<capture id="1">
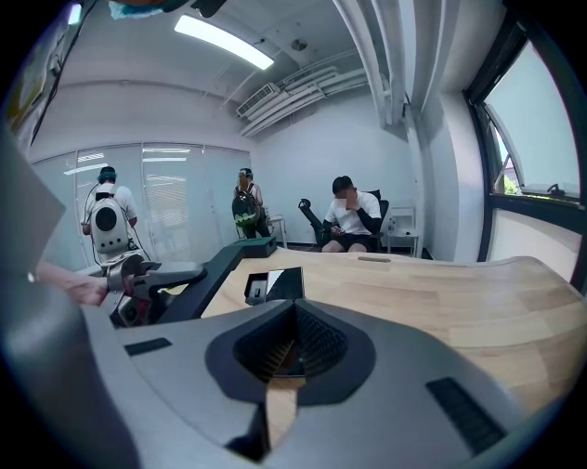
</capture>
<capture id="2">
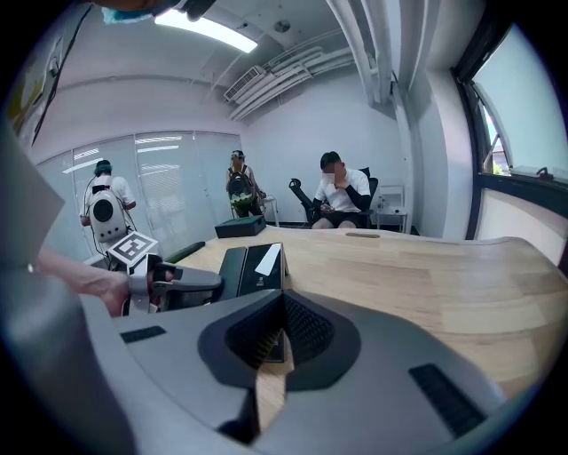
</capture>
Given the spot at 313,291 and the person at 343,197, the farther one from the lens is the person at 343,197.
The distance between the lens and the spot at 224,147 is 2.60 m.
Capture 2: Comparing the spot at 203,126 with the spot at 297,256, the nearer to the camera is the spot at 297,256.
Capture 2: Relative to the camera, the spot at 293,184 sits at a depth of 2.07 m.
